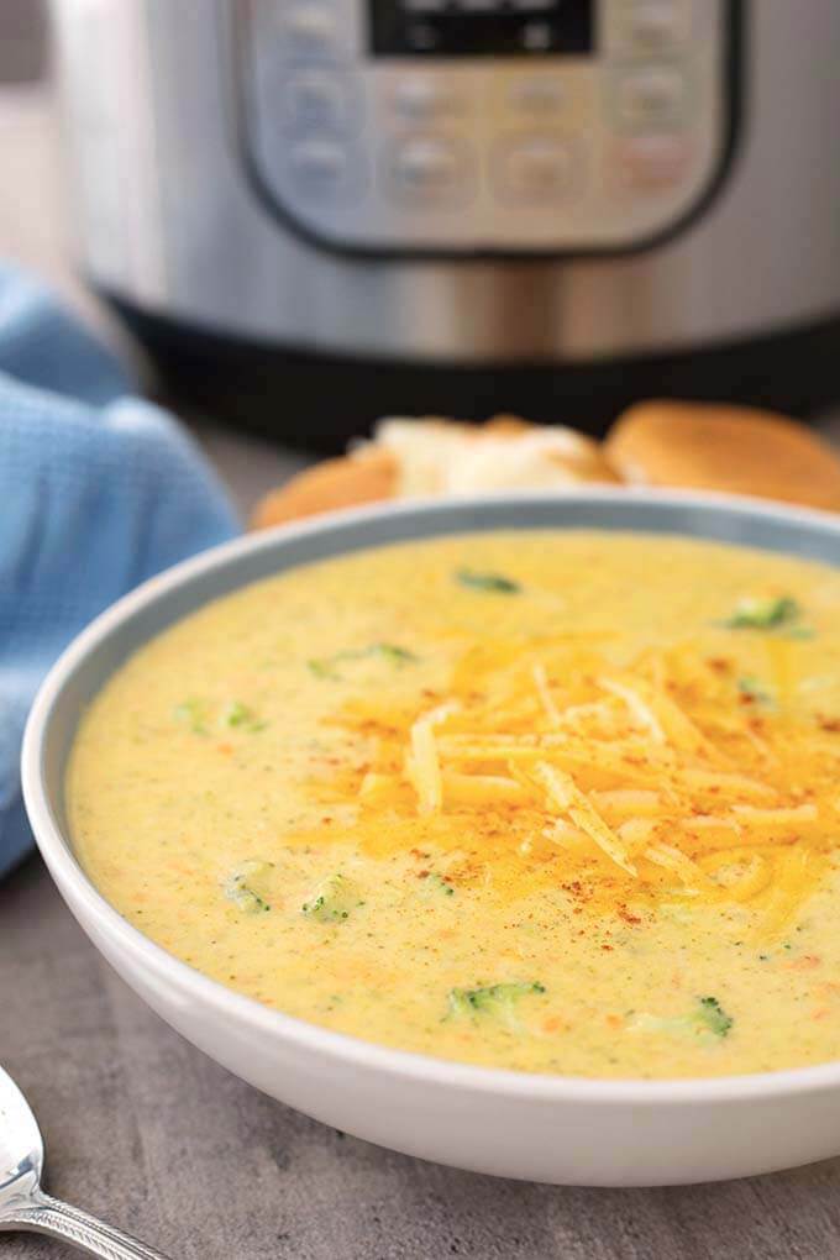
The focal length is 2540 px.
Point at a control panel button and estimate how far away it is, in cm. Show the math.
Position in the image: (536, 169)
Endpoints: (495, 173), (578, 166)
Size in the image = sqrt((578 - 495)**2 + (173 - 166)**2) = 83 px
Real size ~ 2.2 cm
Depth = focal length * real size / size in the image = 2540 * 2.2 / 83 = 67.3 cm
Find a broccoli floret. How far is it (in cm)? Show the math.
Position in the image: (360, 654)
Endpoints: (308, 667), (411, 651)
Size in the image = sqrt((411 - 308)**2 + (667 - 651)**2) = 104 px
Real size ~ 2.3 cm
Depth = focal length * real size / size in the image = 2540 * 2.3 / 104 = 56.2 cm
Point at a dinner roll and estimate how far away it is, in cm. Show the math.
Position in the image: (439, 466)
Endpoints: (260, 504), (597, 444)
Size in the image = sqrt((597 - 260)**2 + (504 - 444)**2) = 342 px
Real size ~ 9.1 cm
Depth = focal length * real size / size in the image = 2540 * 9.1 / 342 = 67.6 cm
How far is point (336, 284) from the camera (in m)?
0.713
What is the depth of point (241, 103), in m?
0.701
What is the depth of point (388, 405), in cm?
73.1
